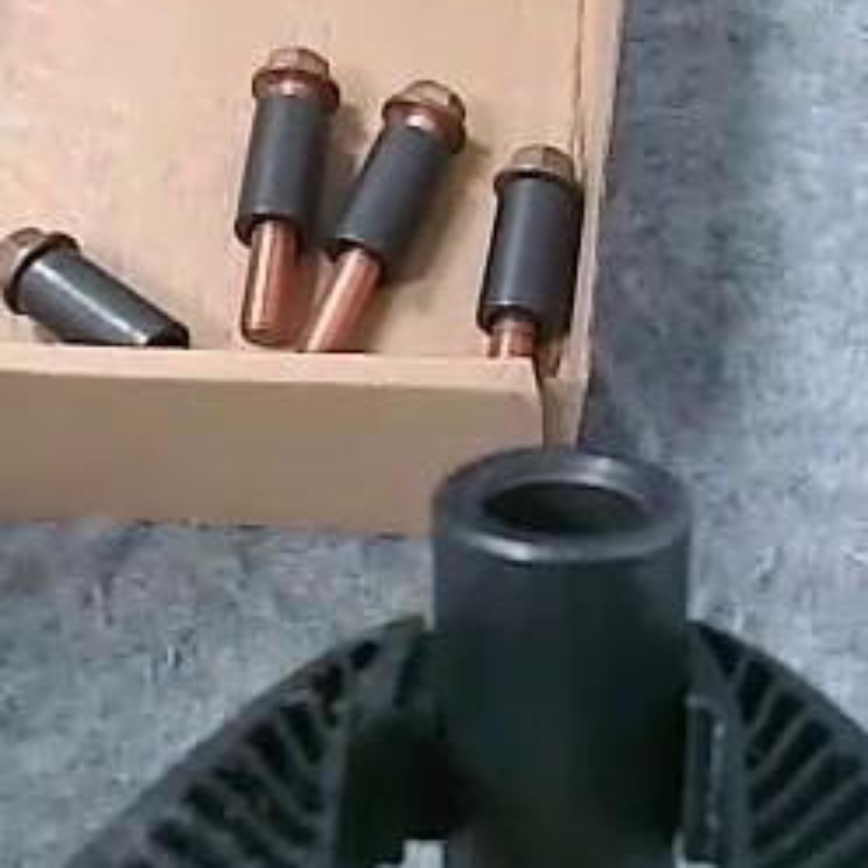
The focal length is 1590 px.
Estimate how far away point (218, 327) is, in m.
0.353
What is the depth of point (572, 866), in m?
0.129
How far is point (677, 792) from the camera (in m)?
0.132
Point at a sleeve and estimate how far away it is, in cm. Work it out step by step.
Position in the image: (558, 645)
Edges: (435, 710), (687, 710)
Size in the image = 687 - 435 = 252 px
True size ≈ 2.0 cm
Depth = focal length · true size / size in the image = 1590 · 2.0 / 252 = 12.6 cm
